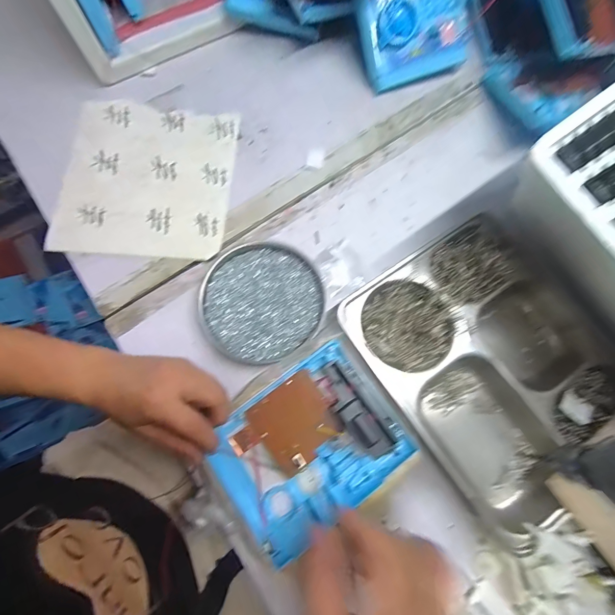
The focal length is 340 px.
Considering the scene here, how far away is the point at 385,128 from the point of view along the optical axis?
45.6 cm

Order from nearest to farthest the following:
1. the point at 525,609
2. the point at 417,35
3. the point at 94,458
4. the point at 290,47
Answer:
1. the point at 525,609
2. the point at 94,458
3. the point at 417,35
4. the point at 290,47

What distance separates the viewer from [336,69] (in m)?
0.473

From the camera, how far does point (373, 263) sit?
0.413 metres

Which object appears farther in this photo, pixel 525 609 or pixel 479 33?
pixel 479 33

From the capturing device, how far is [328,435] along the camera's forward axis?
32.6 cm

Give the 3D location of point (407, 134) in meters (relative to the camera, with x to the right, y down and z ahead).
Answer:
(0.134, -0.231, 0.456)

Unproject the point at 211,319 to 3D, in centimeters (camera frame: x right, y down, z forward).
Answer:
(-10.5, 1.4, 37.6)

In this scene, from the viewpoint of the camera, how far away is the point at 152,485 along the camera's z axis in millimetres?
385

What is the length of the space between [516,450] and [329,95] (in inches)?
19.28

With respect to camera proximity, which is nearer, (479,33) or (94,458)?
(94,458)

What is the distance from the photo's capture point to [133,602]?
0.763 feet

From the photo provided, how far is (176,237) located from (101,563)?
313 millimetres

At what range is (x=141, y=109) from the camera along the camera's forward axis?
0.455 metres

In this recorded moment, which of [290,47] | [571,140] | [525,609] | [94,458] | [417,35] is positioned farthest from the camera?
[290,47]

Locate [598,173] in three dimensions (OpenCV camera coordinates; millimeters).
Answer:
(219, -101, 257)

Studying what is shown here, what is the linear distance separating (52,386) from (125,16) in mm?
481

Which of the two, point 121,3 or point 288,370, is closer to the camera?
point 288,370

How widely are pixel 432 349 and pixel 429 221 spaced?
0.564 ft

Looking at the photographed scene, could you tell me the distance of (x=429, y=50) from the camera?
0.445 meters

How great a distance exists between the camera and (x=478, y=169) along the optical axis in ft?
1.453

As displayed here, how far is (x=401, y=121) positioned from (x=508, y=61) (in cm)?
17.1

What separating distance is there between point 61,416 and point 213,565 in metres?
0.337
